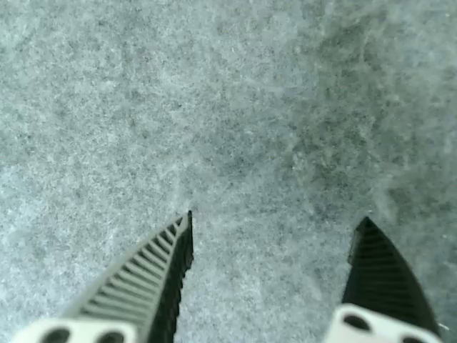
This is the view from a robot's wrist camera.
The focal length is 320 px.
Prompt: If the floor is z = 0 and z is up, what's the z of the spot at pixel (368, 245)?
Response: 4.0 centimeters

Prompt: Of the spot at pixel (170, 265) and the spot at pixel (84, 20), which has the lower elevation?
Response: the spot at pixel (84, 20)

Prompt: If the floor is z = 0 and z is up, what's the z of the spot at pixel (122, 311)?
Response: 7.8 centimeters

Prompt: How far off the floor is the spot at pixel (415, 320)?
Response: 7.1 centimeters

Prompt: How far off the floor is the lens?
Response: 15.1 centimeters

